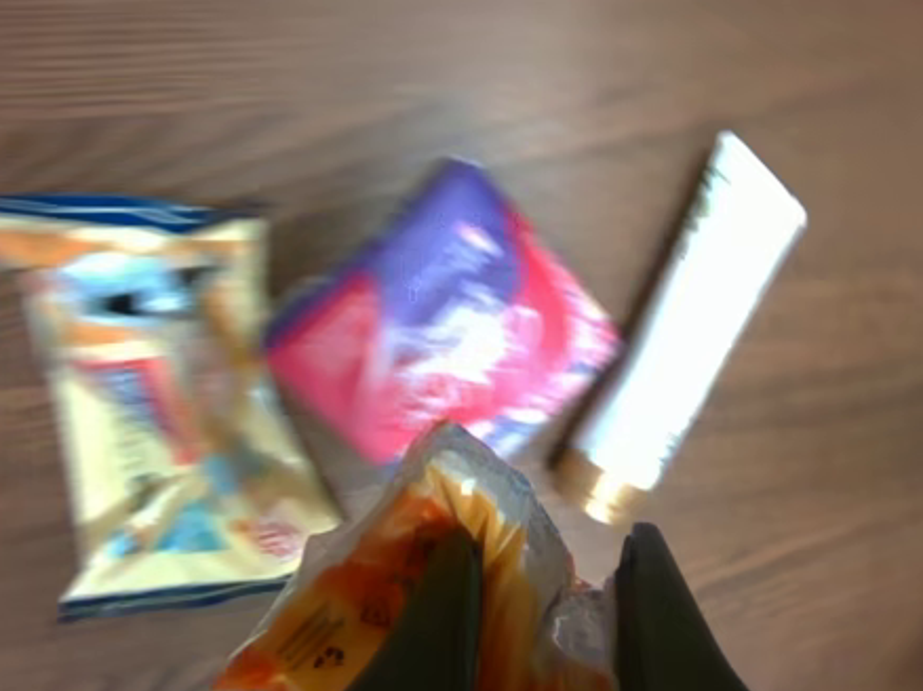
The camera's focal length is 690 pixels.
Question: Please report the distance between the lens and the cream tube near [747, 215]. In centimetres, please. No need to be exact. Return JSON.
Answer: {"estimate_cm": 37}

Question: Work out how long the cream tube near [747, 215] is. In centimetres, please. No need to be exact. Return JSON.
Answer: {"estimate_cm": 21}

